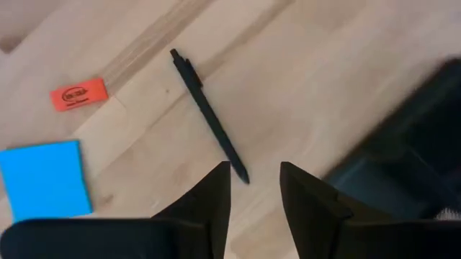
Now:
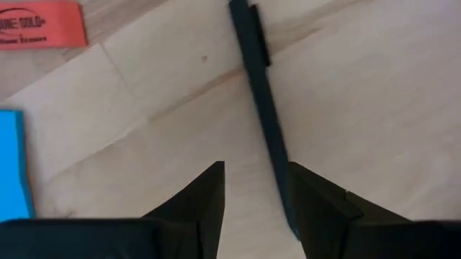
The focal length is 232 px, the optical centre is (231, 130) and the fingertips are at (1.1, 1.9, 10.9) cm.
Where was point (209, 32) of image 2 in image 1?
[167, 77]
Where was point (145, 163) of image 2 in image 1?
[149, 156]
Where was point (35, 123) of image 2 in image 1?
[86, 145]
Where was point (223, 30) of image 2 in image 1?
[174, 74]
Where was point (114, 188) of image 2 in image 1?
[134, 174]
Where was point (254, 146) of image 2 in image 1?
[206, 133]
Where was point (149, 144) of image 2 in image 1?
[149, 144]
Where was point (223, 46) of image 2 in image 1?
[175, 82]
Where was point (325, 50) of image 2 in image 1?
[231, 71]
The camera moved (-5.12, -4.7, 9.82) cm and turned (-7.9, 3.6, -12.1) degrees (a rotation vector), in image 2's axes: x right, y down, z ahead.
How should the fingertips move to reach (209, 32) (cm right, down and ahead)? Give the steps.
In image 1: (167, 77)
Lens distortion: small
Corrected for the turn = (167, 77) rotated by (7.9, -3.6, 12.1) degrees = (165, 26)
Disparity in x = 165 - 209 = -44 px
Pixels from centre = 165 - 231 = -66 px
Depth = (focal length × move right - pixels from centre × move ahead) / disparity = (232 × (-5.12) - (-66) × 9.82) / (-44) = (-1187.84 - (-648.12)) / (-44) = -539.72 / (-44) = 12.3 cm
Right of the camera = (x - centre x) × depth / focal length = (209 - 231) × 12.3 / 232 = -1.2 cm
Down from the camera = (y - centre y) × depth / focal length = (32 - 130) × 12.3 / 232 = -5.2 cm
From the fingertips = (right, down, depth) - fingertips = (-1.2, -5.2, 12.3) - (1.1, 1.9, 10.9) = (-2.3, -7.1, 1.4) cm
Between the fingers? no
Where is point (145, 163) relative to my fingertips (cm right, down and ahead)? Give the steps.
In image 1: (149, 156)
Lens distortion: small
Corrected for the turn = (149, 156) rotated by (7.9, -3.6, 12.1) degrees = (132, 105)
Disparity in y = 105 - 163 = -58 px
Pixels from centre = 105 - 130 = -25 px
Depth = (focal length × move down - pixels from centre × move ahead) / disparity = (232 × (-4.7) - (-25) × 9.82) / (-58) = (-1090.4 - (-245.5)) / (-58) = -844.9 / (-58) = 14.6 cm
Right of the camera = (x - centre x) × depth / focal length = (145 - 231) × 14.6 / 232 = -5.4 cm
Down from the camera = (y - centre y) × depth / focal length = (163 - 130) × 14.6 / 232 = 2.1 cm
From the fingertips = (right, down, depth) - fingertips = (-5.4, 2.1, 14.6) - (1.1, 1.9, 10.9) = (-6.5, 0.2, 3.7) cm
Between the fingers? no
